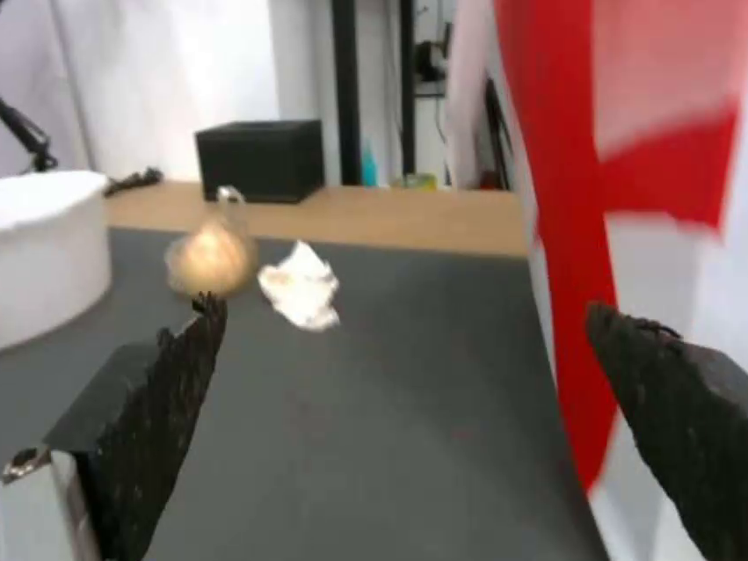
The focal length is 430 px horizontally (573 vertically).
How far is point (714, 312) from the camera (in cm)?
14.5
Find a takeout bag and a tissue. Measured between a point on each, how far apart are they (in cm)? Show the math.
Takeout bag: at (649, 172), depth ≈ 14.7 cm
Tissue: at (301, 287), depth ≈ 44.4 cm
Offset in the image plane ≈ 16.9 cm
Depth offset = 44.4 - 14.7 = 29.7 cm
Distance = sqrt(offset in the image plane^2 + depth offset^2) = sqrt(16.9^2 + 29.7^2) = 34.2 cm
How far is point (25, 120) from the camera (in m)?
0.843
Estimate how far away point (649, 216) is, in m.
0.152
